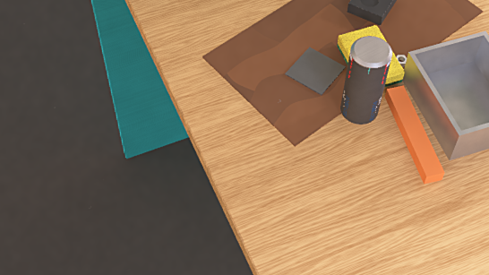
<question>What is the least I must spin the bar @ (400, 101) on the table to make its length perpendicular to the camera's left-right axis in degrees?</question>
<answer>around 15°</answer>
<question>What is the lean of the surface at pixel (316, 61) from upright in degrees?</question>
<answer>around 90°</answer>
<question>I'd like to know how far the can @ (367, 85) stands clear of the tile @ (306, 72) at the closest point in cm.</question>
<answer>around 3 centimetres</answer>
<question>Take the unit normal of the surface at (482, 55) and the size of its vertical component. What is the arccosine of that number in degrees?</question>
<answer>around 90°</answer>
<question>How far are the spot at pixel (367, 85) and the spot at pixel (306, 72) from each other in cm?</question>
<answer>around 15 centimetres</answer>
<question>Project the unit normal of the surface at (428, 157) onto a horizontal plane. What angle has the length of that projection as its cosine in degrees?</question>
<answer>around 90°</answer>
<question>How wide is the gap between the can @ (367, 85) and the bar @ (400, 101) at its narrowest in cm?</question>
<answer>around 2 centimetres</answer>
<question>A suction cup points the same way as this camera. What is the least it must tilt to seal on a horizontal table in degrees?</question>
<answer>around 34°</answer>
